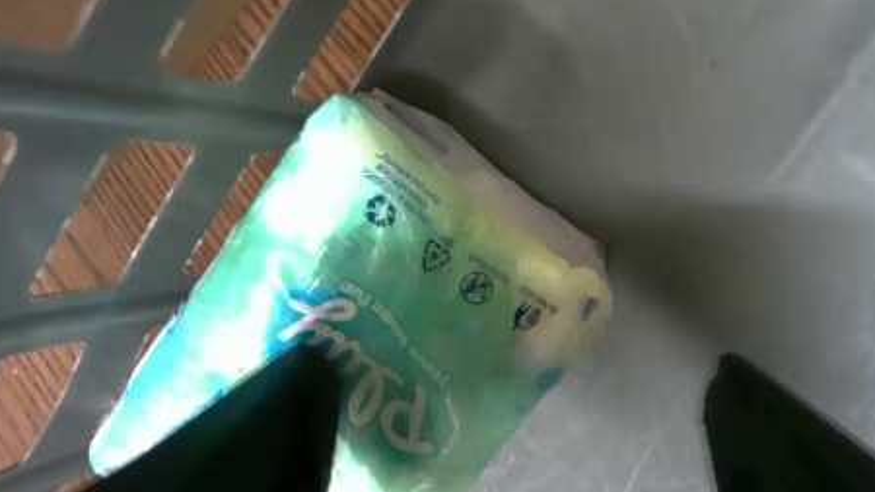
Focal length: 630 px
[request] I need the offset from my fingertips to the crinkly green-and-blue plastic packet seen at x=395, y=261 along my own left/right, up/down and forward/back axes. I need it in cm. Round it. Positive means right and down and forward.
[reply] -2, -2, +0
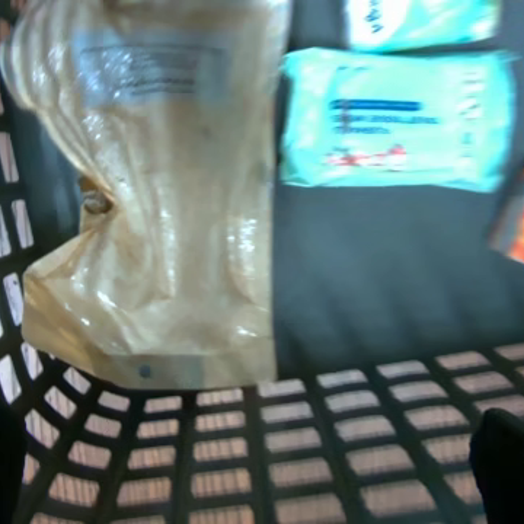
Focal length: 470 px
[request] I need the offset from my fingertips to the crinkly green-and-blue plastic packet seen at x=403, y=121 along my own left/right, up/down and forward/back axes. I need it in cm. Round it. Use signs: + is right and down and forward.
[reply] +8, -3, +19
